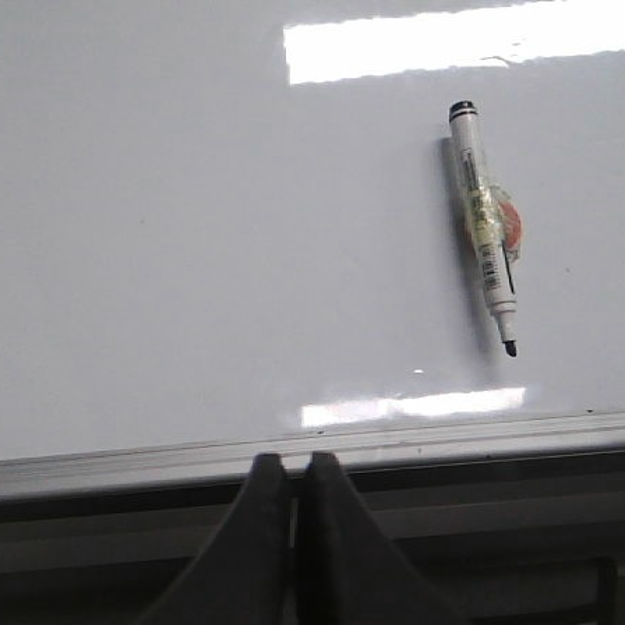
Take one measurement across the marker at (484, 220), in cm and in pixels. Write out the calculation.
Actual span ~ 13.8 cm
Edges: (458, 102), (514, 355)
Apparent span = sqrt((514 - 458)**2 + (355 - 102)**2) = 259 px
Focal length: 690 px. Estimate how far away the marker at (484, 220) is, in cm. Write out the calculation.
Distance from the camera = focal length * actual span / apparent span = 690 * 13.8 / 259 = 36.8 cm
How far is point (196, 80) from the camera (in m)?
0.388
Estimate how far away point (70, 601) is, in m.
0.390
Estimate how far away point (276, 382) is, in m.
0.348
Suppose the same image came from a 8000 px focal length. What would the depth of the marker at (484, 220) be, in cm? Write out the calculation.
Distance from the camera = focal length * actual span / apparent span = 8000 * 13.8 / 259 = 426.3 cm
